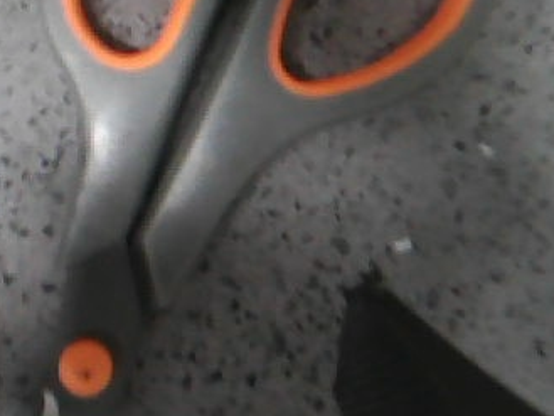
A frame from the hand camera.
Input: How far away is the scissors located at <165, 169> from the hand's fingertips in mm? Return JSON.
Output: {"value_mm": 41}
